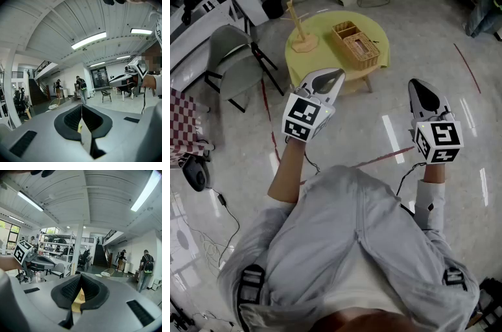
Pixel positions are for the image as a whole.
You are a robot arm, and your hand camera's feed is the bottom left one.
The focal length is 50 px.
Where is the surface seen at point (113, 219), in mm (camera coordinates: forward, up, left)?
(1647, 1421, -1472)

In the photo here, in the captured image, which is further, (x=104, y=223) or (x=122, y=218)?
(x=104, y=223)

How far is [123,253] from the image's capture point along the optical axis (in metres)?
2.812

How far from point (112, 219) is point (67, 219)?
2.344 meters

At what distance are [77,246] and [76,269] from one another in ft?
3.790

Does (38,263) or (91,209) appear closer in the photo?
(38,263)

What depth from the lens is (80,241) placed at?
92.86 inches

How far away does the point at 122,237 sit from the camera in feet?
9.790

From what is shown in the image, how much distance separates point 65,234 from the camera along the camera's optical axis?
1.890 meters

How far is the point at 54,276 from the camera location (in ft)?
3.970

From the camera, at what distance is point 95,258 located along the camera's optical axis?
3980 millimetres

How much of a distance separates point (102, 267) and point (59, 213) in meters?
4.424

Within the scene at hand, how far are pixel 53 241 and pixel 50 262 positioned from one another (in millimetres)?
2372

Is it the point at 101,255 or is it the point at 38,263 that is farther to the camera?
the point at 101,255

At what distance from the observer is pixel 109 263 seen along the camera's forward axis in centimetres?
358.4

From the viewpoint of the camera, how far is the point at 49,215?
1.806 metres

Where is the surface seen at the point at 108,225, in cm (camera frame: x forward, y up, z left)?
(199.4, 125.0, -137.1)
